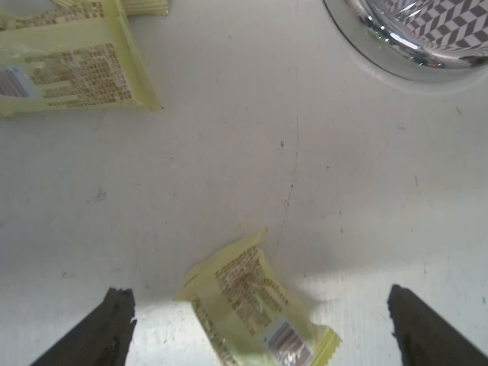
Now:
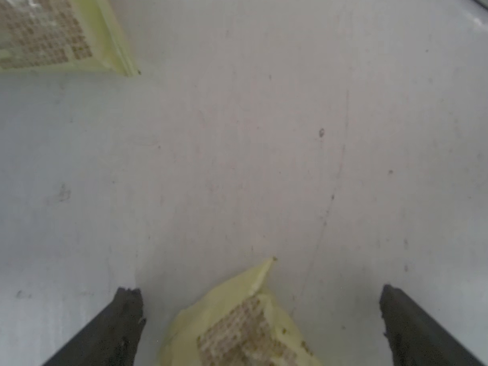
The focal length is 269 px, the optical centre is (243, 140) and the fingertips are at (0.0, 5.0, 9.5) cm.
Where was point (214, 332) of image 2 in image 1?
[228, 267]
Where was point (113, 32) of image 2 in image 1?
[144, 82]
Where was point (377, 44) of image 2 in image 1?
[314, 86]
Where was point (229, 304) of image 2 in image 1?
[237, 252]
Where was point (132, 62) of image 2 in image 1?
[157, 101]
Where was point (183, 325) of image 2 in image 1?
[201, 270]
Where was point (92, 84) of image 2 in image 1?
[123, 117]
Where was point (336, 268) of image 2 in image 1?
[297, 234]
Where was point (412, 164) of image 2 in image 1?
[340, 162]
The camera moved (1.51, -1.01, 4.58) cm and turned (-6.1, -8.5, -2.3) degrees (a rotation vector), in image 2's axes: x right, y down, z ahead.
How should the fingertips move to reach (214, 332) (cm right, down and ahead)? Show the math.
Same point in image 1: (228, 267)
Lens distortion: small
Corrected for the turn = (228, 267) rotated by (6.1, 8.5, 2.3) degrees = (263, 234)
Shift in y = 234 - 332 = -98 px
Pixels from centre = 234 - 140 = 94 px
Depth = (focal length × move down - pixels from centre × move ahead) / shift = (269 × (-1.01) - 94 × 4.58) / (-98) = (-271.69 - 430.52) / (-98) = -702.21 / (-98) = 7.2 cm
Right of the camera ≈ -0.8 cm
Down from the camera ≈ 4.8 cm
Offset = (right, down, depth) - fingertips = (-0.8, 4.8, 7.2) - (0.0, 5.0, 9.5) = (-0.8, -0.2, -2.3) cm
If I closed now, would that point be between the fingertips? maybe
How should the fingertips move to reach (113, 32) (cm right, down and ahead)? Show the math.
Same point in image 1: (144, 82)
Lens distortion: small
Corrected for the turn = (144, 82) rotated by (6.1, 8.5, 2.3) degrees = (188, 51)
Shift in x = 188 - 113 = 75 px
Pixels from centre = 188 - 243 = -55 px
Depth = (focal length × move right - pixels from centre × move ahead) / shift = (269 × 1.51 - (-55) × 4.58) / 75 = (406.19 - (-251.9)) / 75 = 658.09 / 75 = 8.8 cm
Right of the camera ≈ -4.3 cm
Down from the camera ≈ -3.3 cm
Offset = (right, down, depth) - fingertips = (-4.3, -3.3, 8.8) - (0.0, 5.0, 9.5) = (-4.3, -8.3, -0.7) cm
If I closed now, would that point be between the fingertips? no
